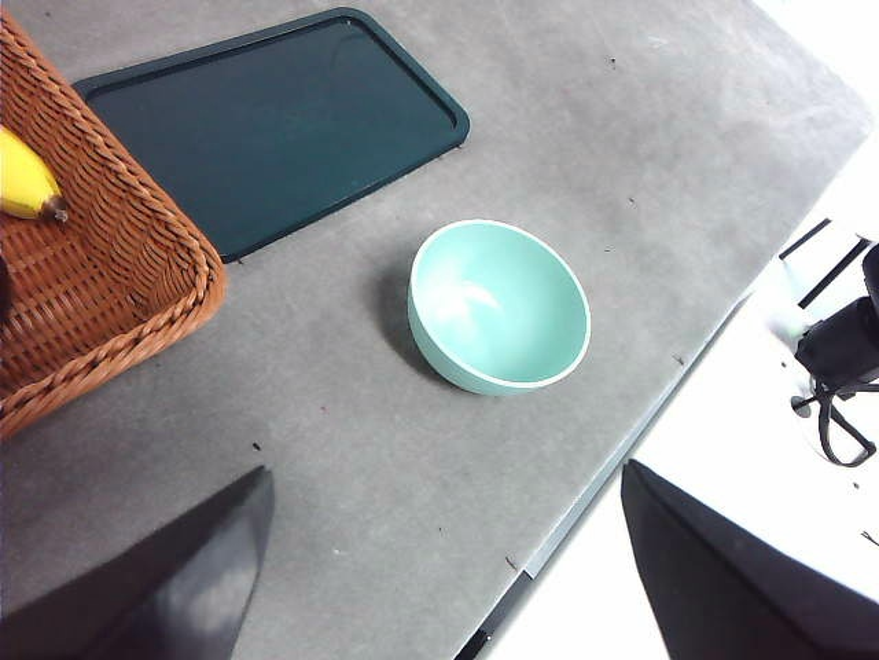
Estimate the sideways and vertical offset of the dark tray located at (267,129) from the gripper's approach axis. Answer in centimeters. 13.4 centimeters to the left; 4.9 centimeters up.
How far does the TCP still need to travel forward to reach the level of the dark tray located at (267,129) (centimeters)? 37.2 centimeters.
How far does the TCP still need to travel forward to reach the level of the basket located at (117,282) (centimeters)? 23.5 centimeters.
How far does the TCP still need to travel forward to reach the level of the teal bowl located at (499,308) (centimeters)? 32.1 centimeters.
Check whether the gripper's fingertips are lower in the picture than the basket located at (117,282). Yes.
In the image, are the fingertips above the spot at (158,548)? Yes.
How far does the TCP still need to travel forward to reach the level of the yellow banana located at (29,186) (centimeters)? 22.5 centimeters.
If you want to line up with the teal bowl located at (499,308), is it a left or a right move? Right.
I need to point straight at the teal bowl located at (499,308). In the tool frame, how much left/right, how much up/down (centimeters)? 3.4 centimeters to the right; 7.1 centimeters down.
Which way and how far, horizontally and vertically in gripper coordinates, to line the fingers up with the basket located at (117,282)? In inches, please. 7.4 inches to the left; 1.1 inches down.
